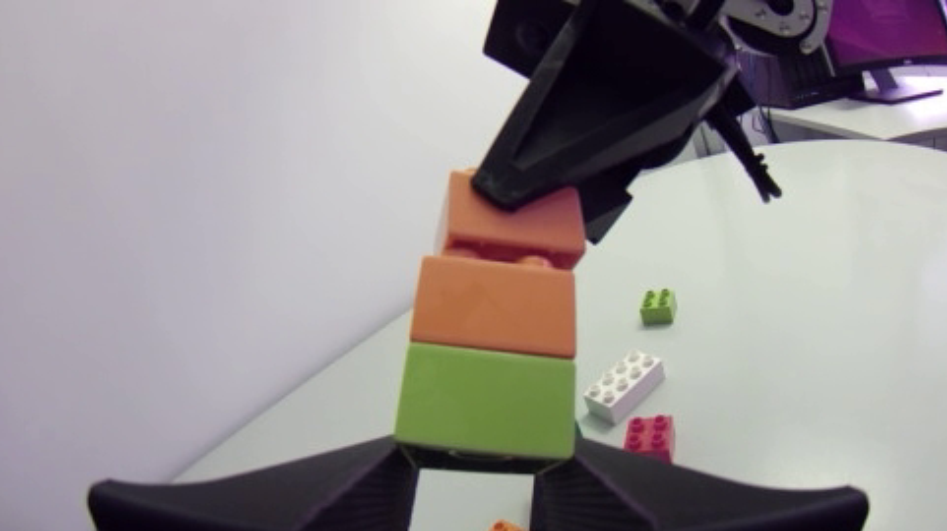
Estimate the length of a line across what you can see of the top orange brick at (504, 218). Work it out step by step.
Physical span ≈ 3.1 cm
Endpoints: (446, 210), (582, 229)
Apparent span = √((582 - 446)² + (229 - 210)²) = 137 px
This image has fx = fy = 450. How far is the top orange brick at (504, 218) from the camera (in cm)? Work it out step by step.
Depth = focal length · physical span / apparent span = 450 · 3.1 / 137 = 10.2 cm
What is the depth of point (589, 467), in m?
0.073
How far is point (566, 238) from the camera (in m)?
0.097
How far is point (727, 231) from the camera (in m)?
0.513
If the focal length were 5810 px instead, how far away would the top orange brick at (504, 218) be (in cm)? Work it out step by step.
Depth = focal length · physical span / apparent span = 5810 · 3.1 / 137 = 131.5 cm
